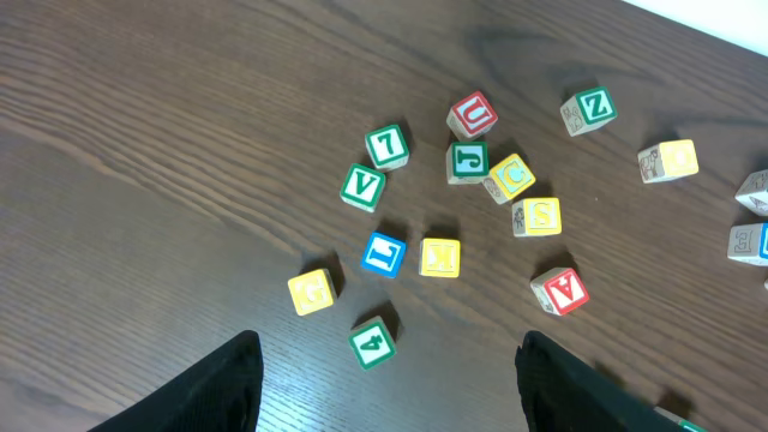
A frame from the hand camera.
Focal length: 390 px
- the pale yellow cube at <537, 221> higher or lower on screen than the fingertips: Higher
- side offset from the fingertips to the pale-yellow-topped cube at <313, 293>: Left by 2 in
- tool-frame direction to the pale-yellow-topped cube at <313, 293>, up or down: Down
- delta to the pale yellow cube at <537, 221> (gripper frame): Right by 5 in, down by 3 in and forward by 9 in
